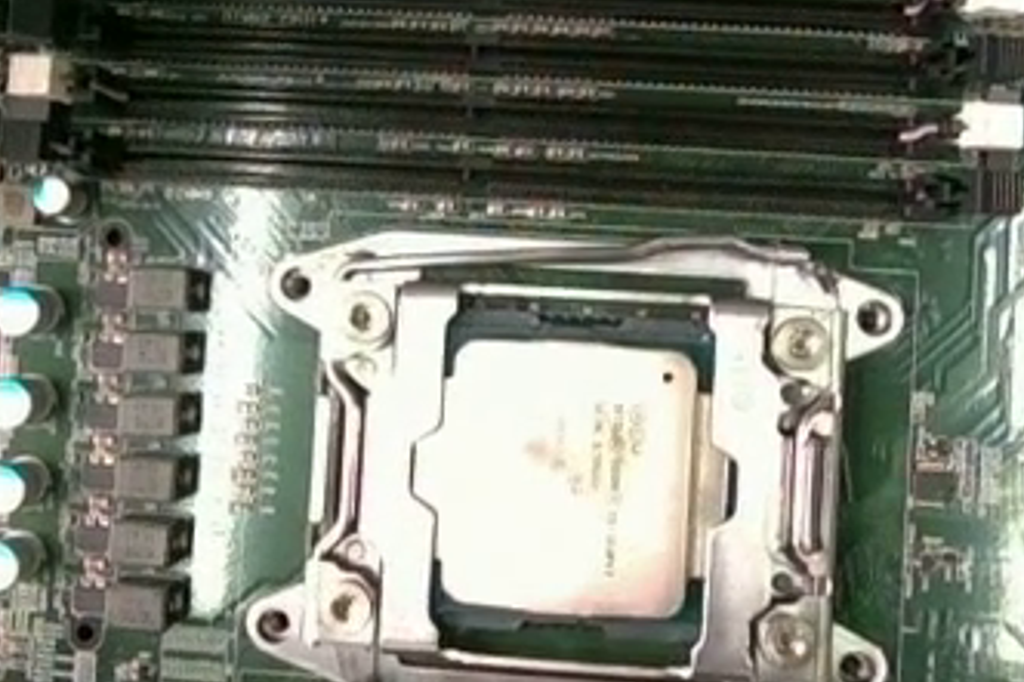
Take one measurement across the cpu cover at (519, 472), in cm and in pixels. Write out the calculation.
Actual size ~ 8.3 cm
Edges: (316, 464), (837, 487)
Size in pixels = sqrt((837 - 316)**2 + (487 - 464)**2) = 522 px
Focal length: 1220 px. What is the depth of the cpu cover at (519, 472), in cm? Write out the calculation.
Depth = focal length * actual size / size in pixels = 1220 * 8.3 / 522 = 19.4 cm
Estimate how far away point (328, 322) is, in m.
0.198
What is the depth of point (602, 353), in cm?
19.2
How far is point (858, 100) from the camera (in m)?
0.198
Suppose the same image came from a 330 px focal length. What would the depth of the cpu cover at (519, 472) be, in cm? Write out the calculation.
Depth = focal length * actual size / size in pixels = 330 * 8.3 / 522 = 5.2 cm
